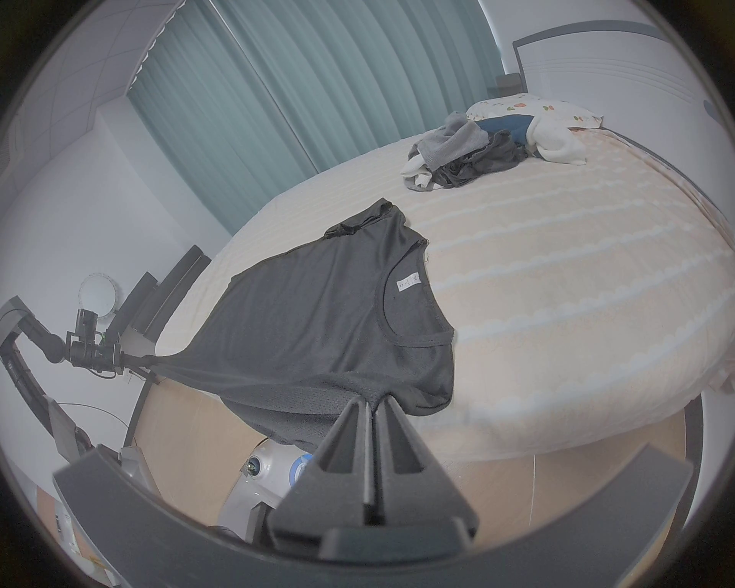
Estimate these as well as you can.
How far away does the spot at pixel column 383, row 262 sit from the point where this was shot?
Roughly 31.3 cm.
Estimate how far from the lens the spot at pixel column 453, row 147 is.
Somewhere near 33.3 cm.
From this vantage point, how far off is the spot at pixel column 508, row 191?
Close to 30.8 cm.
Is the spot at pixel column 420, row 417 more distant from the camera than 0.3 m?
no
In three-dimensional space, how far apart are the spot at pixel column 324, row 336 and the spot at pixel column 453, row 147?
I'd say 43.7 cm.
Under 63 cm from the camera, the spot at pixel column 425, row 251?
yes
